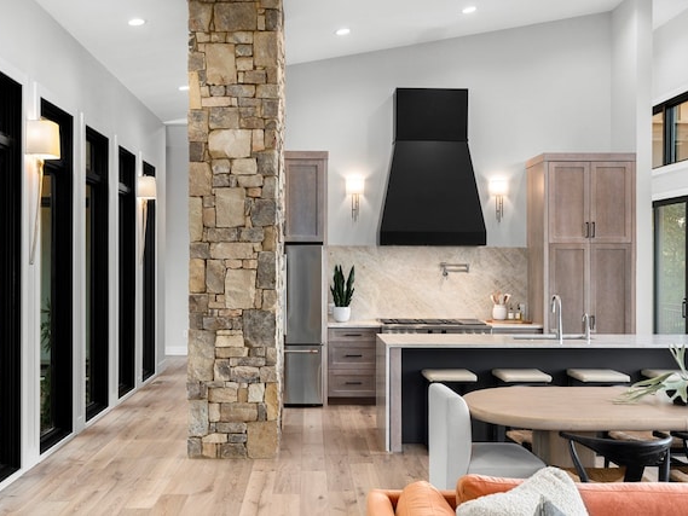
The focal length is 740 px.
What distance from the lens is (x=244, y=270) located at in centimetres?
512

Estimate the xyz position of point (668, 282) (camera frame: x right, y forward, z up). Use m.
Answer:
(3.43, 7.93, -0.26)

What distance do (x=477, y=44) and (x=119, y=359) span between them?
5.07 metres

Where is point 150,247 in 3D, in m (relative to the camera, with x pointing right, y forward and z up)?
(-2.28, 8.69, 0.13)

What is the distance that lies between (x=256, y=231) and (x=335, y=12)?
2268 mm

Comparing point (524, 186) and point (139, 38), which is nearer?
point (139, 38)

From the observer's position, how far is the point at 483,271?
26.2 ft

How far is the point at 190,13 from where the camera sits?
506cm

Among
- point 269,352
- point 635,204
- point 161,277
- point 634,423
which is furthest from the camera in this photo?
point 161,277

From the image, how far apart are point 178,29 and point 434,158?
3017mm

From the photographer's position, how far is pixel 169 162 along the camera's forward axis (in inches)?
402

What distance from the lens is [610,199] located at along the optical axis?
736 cm

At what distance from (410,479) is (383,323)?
2.75 m

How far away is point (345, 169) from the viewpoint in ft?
25.9

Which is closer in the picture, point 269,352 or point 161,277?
point 269,352

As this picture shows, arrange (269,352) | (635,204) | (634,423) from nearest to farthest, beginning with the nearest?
(634,423) → (269,352) → (635,204)

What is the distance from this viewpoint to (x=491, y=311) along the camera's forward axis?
7.96 metres

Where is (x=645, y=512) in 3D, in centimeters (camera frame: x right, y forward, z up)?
(85, 210, -72)

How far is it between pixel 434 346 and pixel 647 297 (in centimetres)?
307

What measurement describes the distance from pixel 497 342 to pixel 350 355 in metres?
2.22

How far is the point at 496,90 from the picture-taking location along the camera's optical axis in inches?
315

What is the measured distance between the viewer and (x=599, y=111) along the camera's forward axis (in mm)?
8014

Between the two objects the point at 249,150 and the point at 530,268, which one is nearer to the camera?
the point at 249,150
